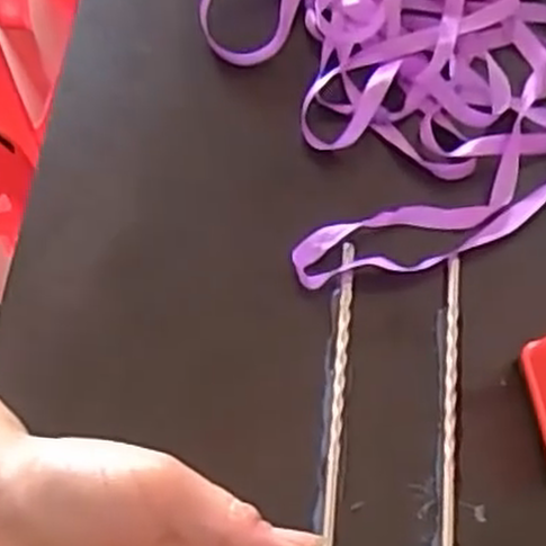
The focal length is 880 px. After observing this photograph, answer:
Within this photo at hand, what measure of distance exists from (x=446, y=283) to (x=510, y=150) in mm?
76

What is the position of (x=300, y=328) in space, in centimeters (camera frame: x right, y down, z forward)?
(1.2, 2.5, 39.6)

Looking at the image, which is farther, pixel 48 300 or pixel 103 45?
pixel 103 45

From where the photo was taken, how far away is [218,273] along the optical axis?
0.412 metres

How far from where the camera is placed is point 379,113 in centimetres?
44.1

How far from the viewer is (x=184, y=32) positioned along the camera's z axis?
470 millimetres

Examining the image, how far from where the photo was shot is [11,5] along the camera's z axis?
149.8 centimetres

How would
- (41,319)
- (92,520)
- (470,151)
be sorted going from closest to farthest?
(92,520)
(41,319)
(470,151)

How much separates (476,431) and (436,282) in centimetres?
7.5

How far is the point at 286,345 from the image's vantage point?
1.282 ft

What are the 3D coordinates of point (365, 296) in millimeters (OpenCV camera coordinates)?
(44, 11, 414)

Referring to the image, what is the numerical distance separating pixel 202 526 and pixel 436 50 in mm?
276

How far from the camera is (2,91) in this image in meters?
0.981

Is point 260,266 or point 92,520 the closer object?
point 92,520

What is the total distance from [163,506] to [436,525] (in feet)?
0.409

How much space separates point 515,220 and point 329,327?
106 mm

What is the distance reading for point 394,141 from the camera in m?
0.445

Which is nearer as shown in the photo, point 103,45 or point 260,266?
point 260,266

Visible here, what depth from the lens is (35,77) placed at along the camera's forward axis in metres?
1.550

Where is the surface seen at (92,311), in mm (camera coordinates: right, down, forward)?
(-81, 17, 394)

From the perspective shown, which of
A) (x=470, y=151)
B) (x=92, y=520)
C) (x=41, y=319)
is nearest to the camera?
(x=92, y=520)

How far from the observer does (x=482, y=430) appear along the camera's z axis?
14.78 inches

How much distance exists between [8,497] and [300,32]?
29.0 centimetres
